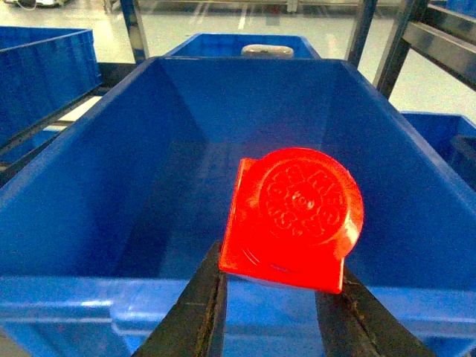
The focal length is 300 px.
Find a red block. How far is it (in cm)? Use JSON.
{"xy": [294, 219], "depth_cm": 6.8}
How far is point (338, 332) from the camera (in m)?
0.076
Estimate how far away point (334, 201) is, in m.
0.072
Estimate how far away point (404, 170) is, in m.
0.292
